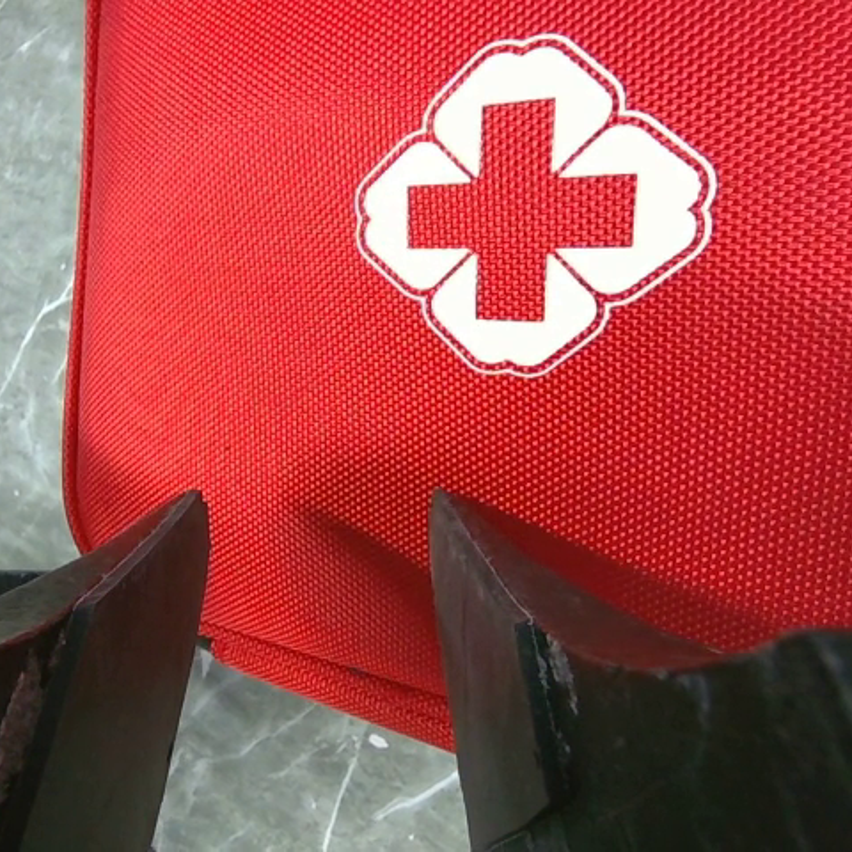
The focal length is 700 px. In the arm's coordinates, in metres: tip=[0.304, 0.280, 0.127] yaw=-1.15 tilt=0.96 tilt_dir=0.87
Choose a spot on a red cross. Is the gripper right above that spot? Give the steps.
Red cross: pixel (515, 213)
Going straight down, the gripper lands at: (341, 503)
Gap right in the picture ≈ 0.040 m
Gap up in the picture ≈ 0.059 m
Picture right, in the arm's axes = (cos(yaw), sin(yaw)) = (cos(-1.15), sin(-1.15)) = (0.408, -0.913)
Picture up, in the arm's axes = (-sin(yaw), cos(yaw)) = (0.913, 0.408)
Move = gap right * picture right + gap up * picture up = 0.040 * (0.408, -0.913) + 0.059 * (0.913, 0.408) = (0.070, -0.012) m
Goal = tip + move = (0.304, 0.280) + (0.070, -0.012) = (0.374, 0.268) m
Length of the move = sqrt(0.070^2 + (-0.012)^2) = 0.071 m
Lined up (within 0.02 m)? 0.071 >= 0.02, so no
